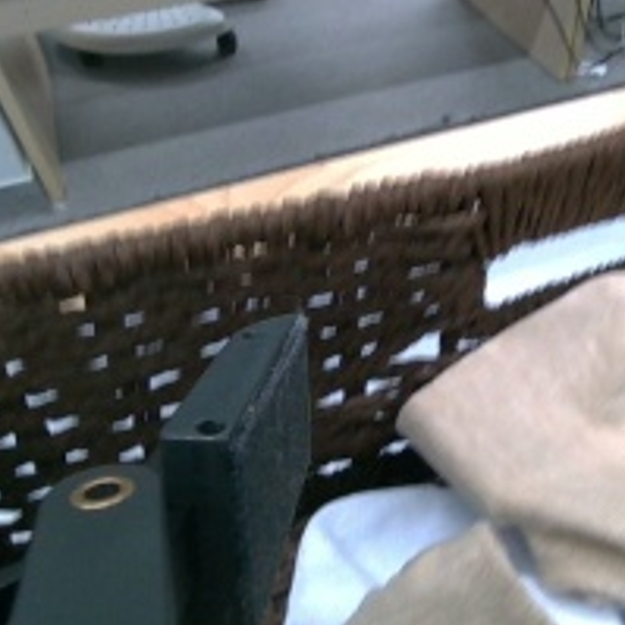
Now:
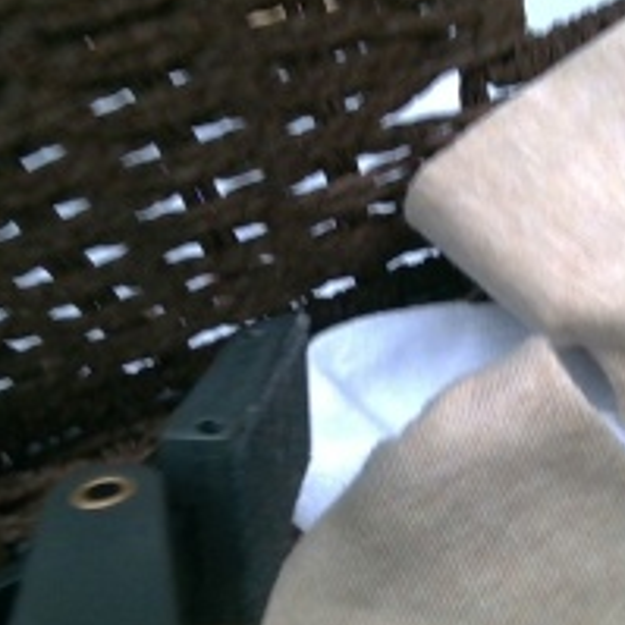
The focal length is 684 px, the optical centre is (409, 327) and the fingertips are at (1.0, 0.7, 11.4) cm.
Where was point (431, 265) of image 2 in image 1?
[409, 456]
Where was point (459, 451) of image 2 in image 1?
[427, 598]
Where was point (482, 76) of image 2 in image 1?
[455, 336]
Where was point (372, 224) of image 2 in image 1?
[371, 428]
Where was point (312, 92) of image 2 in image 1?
[342, 345]
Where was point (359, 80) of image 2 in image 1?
[374, 337]
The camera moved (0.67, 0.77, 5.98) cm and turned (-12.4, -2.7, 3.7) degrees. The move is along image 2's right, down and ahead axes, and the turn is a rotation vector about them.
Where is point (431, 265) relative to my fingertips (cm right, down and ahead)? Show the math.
In image 1: (409, 456)
Lens distortion: small
Corrected for the turn = (409, 456) rotated by (12.4, 2.7, -3.7) degrees = (445, 305)
Parallax in y = 305 - 265 = 40 px
Pixels from centre = 305 - 327 = -22 px
Depth = (focal length * move down - pixels from centre * move ahead) / parallax = (684 * 0.77 - (-22) * 5.98) / 40 = (526.68 - (-131.56)) / 40 = 658.24 / 40 = 16.5 cm
Right of the camera = (x - centre x) * depth / focal length = (431 - 409) * 16.5 / 684 = 0.5 cm
Down from the camera = (y - centre y) * depth / focal length = (265 - 327) * 16.5 / 684 = -1.5 cm
From the fingertips = (right, down, depth) - fingertips = (0.5, -1.5, 16.5) - (1.0, 0.7, 11.4) = (-0.5, -2.2, 5.1) cm
Would closing now pinch that exact spot? no
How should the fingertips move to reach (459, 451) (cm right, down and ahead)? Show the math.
In image 1: (427, 598)
Lens distortion: small, but the parallax is too slight for a reliable depth
Estimated depth ~ 10.5 cm
Right of the camera = (x - centre x) * depth / focal length = (459 - 409) * 10.5 / 684 = 0.8 cm
Down from the camera = (y - centre y) * depth / focal length = (451 - 327) * 10.5 / 684 = 1.9 cm
From the fingertips = (right, down, depth) - fingertips = (0.8, 1.9, 10.5) - (1.0, 0.7, 11.4) = (-0.2, 1.2, -0.9) cm
Would closing now pinch that exact spot? yes
